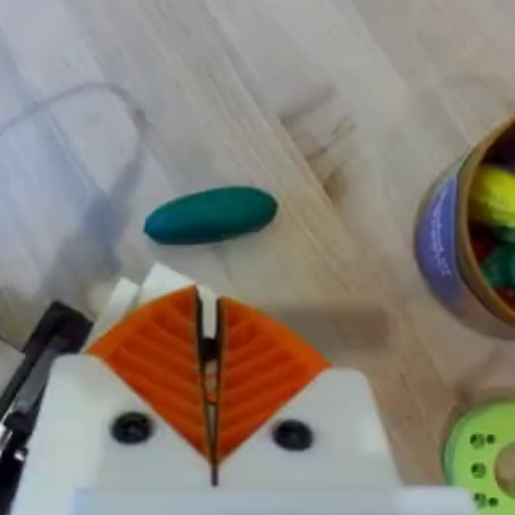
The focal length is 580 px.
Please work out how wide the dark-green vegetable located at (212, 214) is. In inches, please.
1.4 inches
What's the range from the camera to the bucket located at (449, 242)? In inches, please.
13.0 inches
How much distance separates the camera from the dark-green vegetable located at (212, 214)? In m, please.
0.379 meters
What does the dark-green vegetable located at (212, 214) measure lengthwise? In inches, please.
3.5 inches
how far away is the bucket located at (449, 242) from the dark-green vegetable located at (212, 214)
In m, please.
0.145 meters
